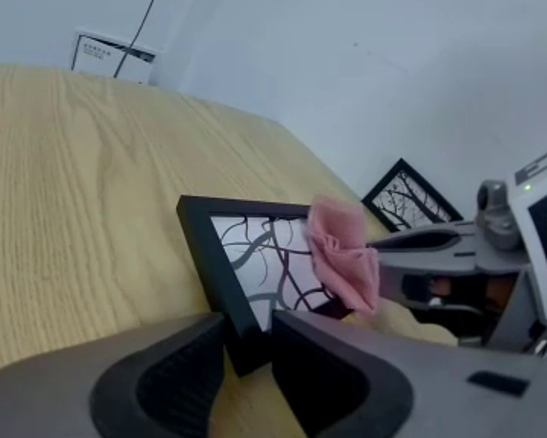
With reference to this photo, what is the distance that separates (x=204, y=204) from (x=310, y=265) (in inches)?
3.80

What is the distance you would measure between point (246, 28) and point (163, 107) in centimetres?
50.9

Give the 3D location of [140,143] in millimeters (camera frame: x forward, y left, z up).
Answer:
(180, 120, 68)

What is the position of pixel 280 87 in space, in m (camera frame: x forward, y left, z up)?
(0.520, -0.023, 0.328)

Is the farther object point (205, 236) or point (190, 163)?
point (190, 163)

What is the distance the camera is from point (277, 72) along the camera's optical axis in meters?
0.517

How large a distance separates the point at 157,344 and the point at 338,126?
1.606 feet

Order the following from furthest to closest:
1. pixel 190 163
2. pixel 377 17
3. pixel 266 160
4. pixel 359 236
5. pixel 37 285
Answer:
1. pixel 377 17
2. pixel 266 160
3. pixel 190 163
4. pixel 359 236
5. pixel 37 285

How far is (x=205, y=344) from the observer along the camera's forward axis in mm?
87

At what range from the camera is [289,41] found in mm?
480

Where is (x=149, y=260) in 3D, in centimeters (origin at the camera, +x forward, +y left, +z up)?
(11.7, 6.8, -2.5)

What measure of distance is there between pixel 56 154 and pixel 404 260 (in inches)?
9.86

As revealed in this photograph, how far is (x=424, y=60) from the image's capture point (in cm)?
33.3

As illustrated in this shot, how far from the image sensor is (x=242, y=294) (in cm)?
12.5

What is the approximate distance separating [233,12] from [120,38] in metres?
0.408

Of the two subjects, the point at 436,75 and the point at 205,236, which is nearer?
the point at 205,236

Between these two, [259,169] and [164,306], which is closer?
[164,306]

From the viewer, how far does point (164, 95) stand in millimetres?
287

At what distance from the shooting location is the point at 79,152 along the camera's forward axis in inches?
5.15

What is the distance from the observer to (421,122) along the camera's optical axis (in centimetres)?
36.4

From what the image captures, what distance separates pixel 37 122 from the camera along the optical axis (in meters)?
0.118

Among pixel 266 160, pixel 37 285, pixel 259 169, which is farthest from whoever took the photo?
pixel 266 160

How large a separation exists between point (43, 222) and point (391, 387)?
0.159 m
